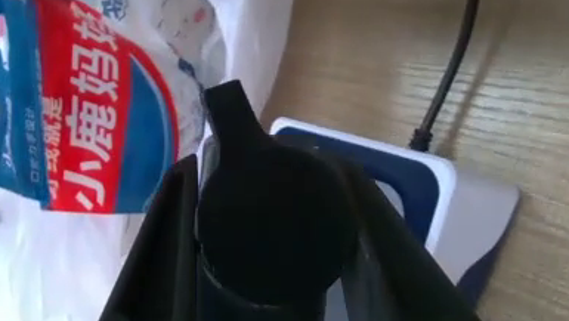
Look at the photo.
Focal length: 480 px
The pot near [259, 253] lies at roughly 0.090 meters from the camera.
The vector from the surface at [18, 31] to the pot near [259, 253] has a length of 0.226 meters.
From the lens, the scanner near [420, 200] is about 0.182 meters away.
